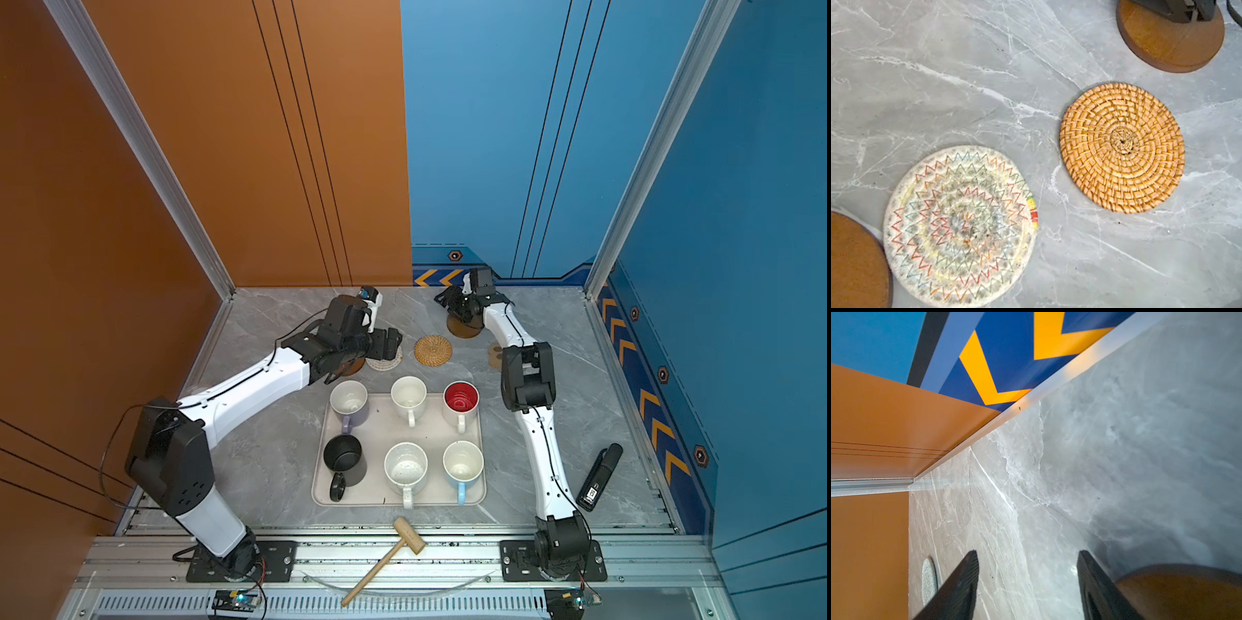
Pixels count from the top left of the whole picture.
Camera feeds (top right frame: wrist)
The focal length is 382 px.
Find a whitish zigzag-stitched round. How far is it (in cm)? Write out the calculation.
Location: (961, 228)
Edge pixels: (924, 157), (995, 299)
Size in pixels = √((995 - 924)² + (299 - 157)²) = 159 px
True size ≈ 10.7 cm
Distance = focal length × true size / size in pixels = 382 × 10.7 / 159 = 25.7 cm
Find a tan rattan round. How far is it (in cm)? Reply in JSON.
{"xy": [1121, 148], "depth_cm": 31.6}
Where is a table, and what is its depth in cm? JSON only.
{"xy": [838, 25], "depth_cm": 31.9}
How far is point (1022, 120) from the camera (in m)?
0.315
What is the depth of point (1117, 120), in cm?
32.5
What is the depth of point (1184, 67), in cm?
35.6
